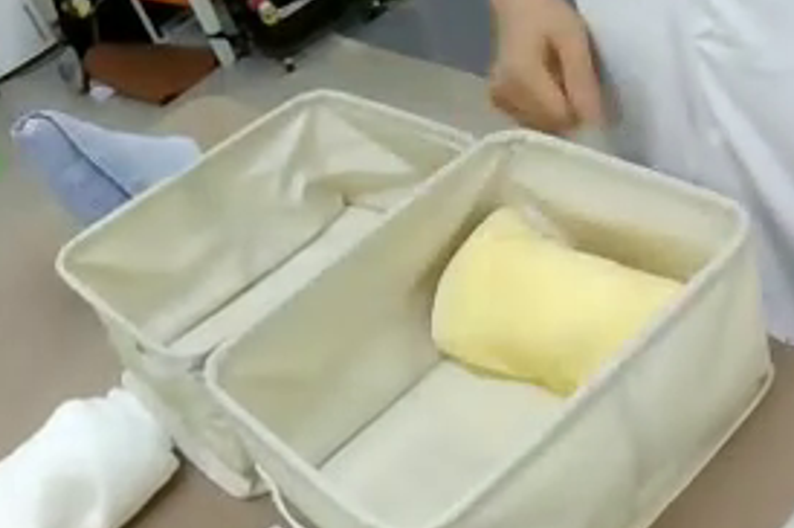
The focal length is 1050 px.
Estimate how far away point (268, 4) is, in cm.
318.9
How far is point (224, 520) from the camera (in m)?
0.729
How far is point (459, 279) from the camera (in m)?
0.690
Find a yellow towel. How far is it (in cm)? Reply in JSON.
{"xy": [528, 308], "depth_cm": 64.6}
